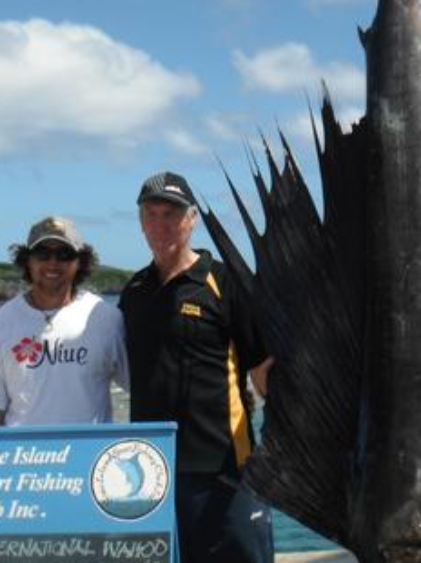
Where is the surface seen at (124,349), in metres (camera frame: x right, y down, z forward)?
(-0.24, 0.19, 3.00)

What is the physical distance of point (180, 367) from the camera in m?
2.85

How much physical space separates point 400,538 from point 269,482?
1.20 feet

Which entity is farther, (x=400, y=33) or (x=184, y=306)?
(x=184, y=306)

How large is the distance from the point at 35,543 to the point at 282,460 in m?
0.63

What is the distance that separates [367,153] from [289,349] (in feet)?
1.74

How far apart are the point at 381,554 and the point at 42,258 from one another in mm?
1180

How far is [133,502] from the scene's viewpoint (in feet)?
8.53

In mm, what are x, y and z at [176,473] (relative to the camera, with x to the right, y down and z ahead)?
(-87, 500, 2812)

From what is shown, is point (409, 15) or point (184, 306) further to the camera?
point (184, 306)

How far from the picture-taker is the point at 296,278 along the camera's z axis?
2.63 meters

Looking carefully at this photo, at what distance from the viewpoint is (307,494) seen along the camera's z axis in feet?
8.70

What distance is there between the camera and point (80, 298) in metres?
3.03

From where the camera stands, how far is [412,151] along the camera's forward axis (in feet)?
7.90

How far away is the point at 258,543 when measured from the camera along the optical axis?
284 centimetres

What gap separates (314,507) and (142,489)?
16.8 inches

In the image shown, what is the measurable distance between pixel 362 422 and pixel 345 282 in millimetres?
334

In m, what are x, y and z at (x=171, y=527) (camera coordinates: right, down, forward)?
(-0.09, 0.59, 2.58)

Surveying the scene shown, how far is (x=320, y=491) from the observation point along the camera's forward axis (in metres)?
2.65

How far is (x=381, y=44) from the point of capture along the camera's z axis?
2.43 metres
